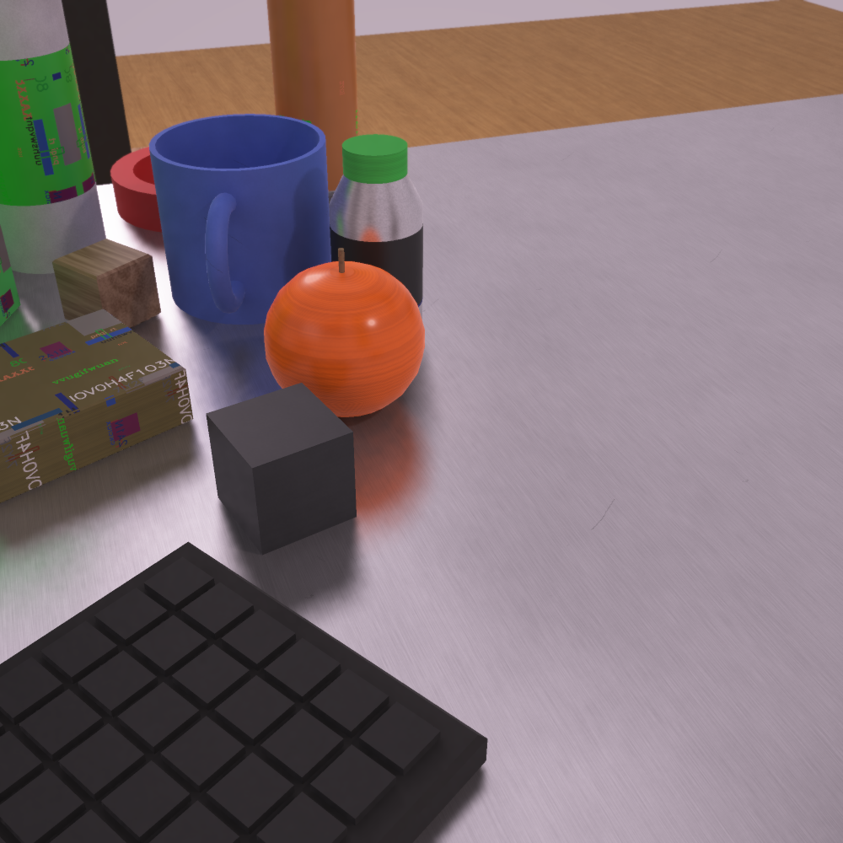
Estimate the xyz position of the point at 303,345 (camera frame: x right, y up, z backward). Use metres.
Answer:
(-0.047, 0.031, -0.388)

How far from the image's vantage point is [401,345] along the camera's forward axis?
1.299 ft

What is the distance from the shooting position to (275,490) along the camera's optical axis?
341 millimetres

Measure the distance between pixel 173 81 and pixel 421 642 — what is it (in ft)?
14.459

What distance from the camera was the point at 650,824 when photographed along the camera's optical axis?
0.867 feet

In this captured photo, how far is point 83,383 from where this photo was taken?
0.397 metres

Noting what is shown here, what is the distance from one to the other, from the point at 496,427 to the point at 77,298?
22.1cm

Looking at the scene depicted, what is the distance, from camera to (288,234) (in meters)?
0.477

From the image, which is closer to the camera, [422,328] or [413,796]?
[413,796]

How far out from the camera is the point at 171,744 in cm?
26.4

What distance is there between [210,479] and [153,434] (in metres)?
0.041

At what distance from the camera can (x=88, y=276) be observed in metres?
0.465

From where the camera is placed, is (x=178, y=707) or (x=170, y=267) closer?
(x=178, y=707)

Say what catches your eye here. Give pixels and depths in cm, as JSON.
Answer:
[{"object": "cube", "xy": [108, 282], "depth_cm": 46.8}]

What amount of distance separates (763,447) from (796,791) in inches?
6.69

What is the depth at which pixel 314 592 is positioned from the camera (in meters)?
0.337

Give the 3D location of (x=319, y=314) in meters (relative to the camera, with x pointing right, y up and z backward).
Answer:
(-0.041, 0.043, -0.387)

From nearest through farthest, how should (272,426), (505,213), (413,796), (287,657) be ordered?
1. (413,796)
2. (287,657)
3. (272,426)
4. (505,213)
